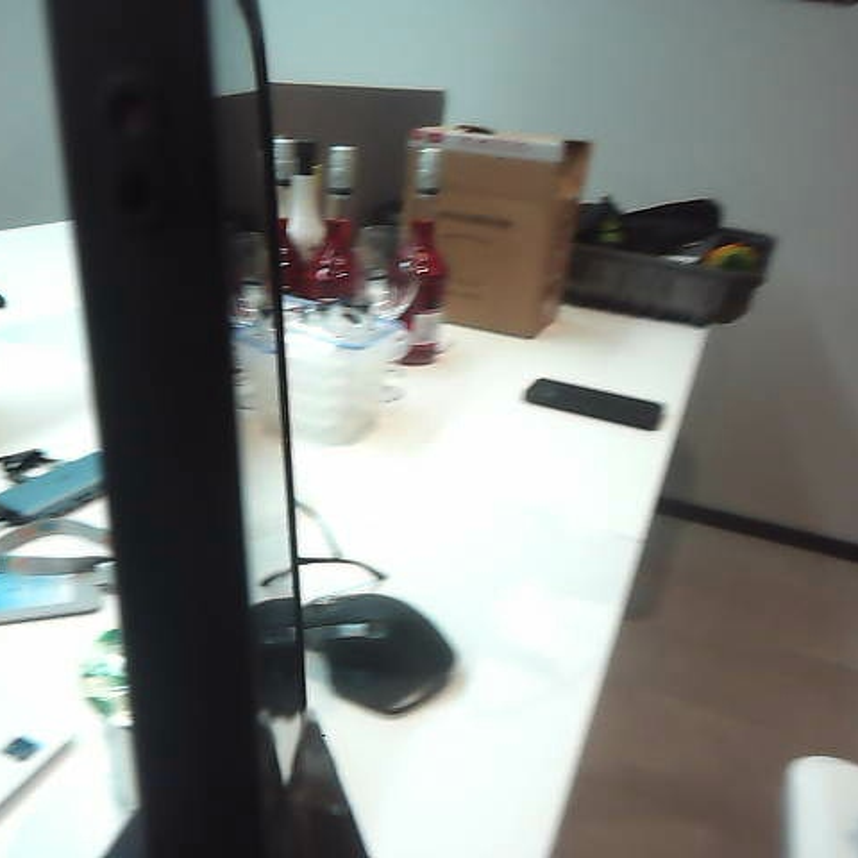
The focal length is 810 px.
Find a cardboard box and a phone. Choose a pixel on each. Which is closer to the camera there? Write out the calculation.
Cardboard box: pixel (510, 186), depth ~ 122.8 cm
Phone: pixel (555, 394), depth ~ 104.5 cm
Depths: 104.5 < 122.8
Answer: phone
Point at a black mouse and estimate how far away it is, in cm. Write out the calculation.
Pixel: (390, 660)
Edge pixels: (344, 596), (416, 705)
Size in the image = sqrt((416 - 344)**2 + (705 - 596)**2) = 131 px
True size ~ 8.3 cm
Depth = focal length * true size / size in the image = 810 * 8.3 / 131 = 51.3 cm
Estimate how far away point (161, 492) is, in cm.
6.9
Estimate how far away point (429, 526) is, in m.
0.725
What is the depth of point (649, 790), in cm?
139.9
